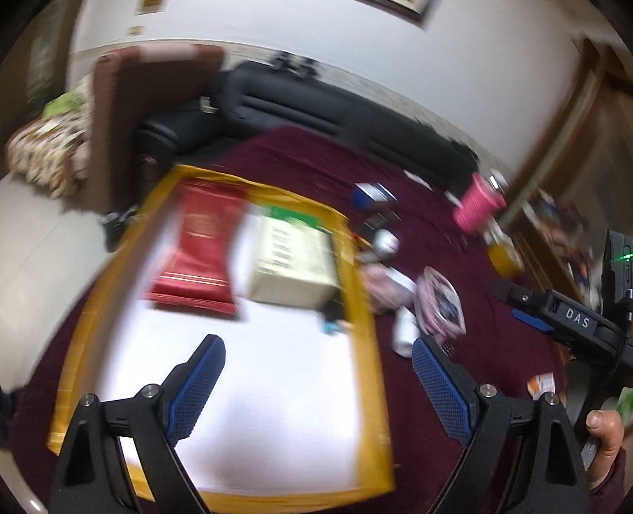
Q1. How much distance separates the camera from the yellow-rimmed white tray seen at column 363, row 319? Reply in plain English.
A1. Along the camera's viewing axis, the yellow-rimmed white tray seen at column 363, row 319 is 245 millimeters out.

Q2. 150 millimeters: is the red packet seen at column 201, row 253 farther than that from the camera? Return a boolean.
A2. True

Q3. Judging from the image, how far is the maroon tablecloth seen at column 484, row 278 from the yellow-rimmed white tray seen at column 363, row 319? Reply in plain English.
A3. The distance of the maroon tablecloth seen at column 484, row 278 from the yellow-rimmed white tray seen at column 363, row 319 is about 405 millimeters.

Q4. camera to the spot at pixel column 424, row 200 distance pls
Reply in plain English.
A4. The spot at pixel column 424, row 200 lies at roughly 632 millimeters from the camera.

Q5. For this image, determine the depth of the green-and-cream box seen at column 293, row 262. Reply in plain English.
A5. The estimated depth of the green-and-cream box seen at column 293, row 262 from the camera is 234 millimeters.

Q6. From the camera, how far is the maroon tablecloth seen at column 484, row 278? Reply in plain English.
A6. The image puts the maroon tablecloth seen at column 484, row 278 at a depth of 476 millimeters.

